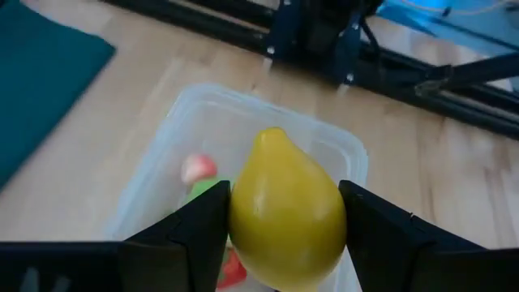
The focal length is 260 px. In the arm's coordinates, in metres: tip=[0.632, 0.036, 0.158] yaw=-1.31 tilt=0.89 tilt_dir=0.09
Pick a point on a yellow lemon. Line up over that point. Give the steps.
Yellow lemon: pixel (283, 219)
Where the gripper would land: (286, 194)
Error right in the picture ≈ -0.008 m
Error up in the picture ≈ -0.017 m
Picture right, in the arm's axes = (cos(yaw), sin(yaw)) = (cos(-1.31), sin(-1.31)) = (0.258, -0.966)
Picture up, in the arm's axes = (-sin(yaw), cos(yaw)) = (0.966, 0.258)
Move = error right × picture right + error up × picture up = -0.008 × (0.258, -0.966) + (-0.017) × (0.966, 0.258) = (-0.018, 0.003) m
New position = tip + move = (0.632, 0.036) + (-0.018, 0.003) = (0.614, 0.039) m
Distance to move = √((-0.018)² + 0.003²) = 0.018 m
Already lined up (within 0.02 m)? 0.018 < 0.02, so yes
